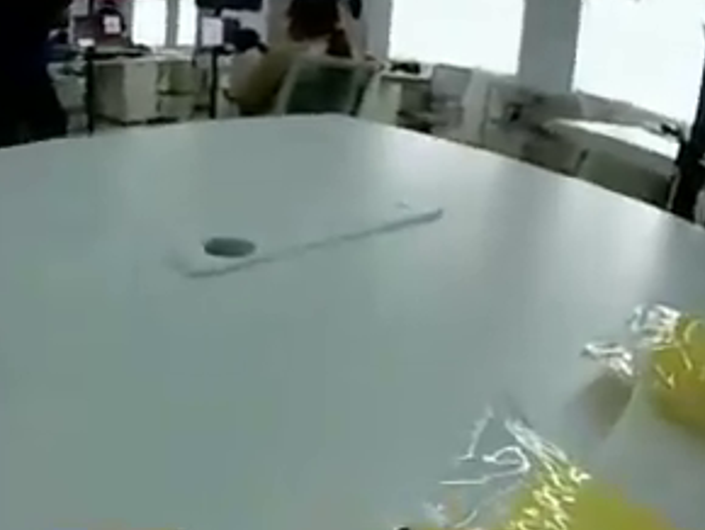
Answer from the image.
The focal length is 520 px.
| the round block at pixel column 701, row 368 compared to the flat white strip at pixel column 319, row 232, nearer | round block |
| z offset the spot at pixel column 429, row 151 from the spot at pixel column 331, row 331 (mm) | 588 |
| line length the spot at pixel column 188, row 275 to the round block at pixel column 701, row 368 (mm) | 335 |
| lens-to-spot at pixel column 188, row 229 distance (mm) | 425 |
